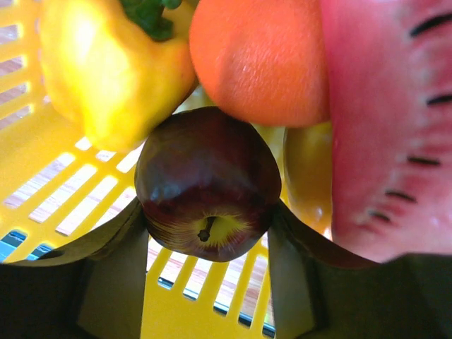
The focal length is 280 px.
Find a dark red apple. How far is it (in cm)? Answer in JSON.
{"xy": [207, 179], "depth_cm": 10.3}
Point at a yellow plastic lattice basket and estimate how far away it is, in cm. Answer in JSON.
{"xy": [65, 186], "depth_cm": 15.2}
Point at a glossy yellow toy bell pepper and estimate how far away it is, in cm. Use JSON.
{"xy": [118, 70], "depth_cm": 10.8}
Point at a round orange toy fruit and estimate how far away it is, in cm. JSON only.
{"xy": [258, 53], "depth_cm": 8.7}
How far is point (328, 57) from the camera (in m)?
0.080
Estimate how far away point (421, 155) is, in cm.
7.3
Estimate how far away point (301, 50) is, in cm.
8.3
